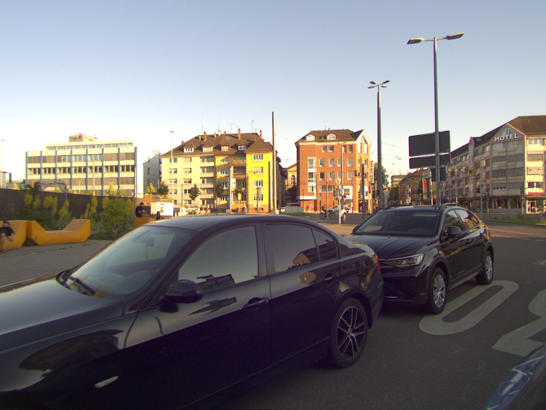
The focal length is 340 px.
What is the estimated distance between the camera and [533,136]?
7950 cm

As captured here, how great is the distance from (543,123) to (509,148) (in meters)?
8.42

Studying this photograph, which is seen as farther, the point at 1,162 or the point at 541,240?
the point at 1,162

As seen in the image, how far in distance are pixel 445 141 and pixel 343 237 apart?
45.4 feet

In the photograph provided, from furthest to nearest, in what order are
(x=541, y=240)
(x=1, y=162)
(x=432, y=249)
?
1. (x=1, y=162)
2. (x=541, y=240)
3. (x=432, y=249)

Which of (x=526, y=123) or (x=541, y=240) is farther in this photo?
(x=526, y=123)

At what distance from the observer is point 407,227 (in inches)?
272

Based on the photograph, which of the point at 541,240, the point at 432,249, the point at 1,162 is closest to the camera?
the point at 432,249

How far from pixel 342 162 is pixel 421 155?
56.2 metres

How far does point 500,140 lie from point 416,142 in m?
80.6

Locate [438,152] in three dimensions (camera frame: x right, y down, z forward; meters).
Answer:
(7.37, -2.27, 15.69)

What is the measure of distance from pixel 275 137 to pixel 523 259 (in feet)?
87.2

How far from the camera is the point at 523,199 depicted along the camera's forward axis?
245 feet

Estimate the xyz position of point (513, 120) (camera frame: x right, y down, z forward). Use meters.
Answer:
(54.23, -18.59, 80.49)

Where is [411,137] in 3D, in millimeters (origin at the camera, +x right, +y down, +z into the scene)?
(6518, -3078, 16562)

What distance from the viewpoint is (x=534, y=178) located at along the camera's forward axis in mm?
77064

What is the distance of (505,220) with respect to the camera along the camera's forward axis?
28.9m

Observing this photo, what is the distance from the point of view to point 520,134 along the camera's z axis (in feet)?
256

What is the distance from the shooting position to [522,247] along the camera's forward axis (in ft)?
40.8

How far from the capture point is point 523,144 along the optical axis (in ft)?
255

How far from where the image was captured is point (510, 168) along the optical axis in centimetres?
7978

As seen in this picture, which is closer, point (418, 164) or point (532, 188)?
point (418, 164)

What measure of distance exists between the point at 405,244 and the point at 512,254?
7521 millimetres
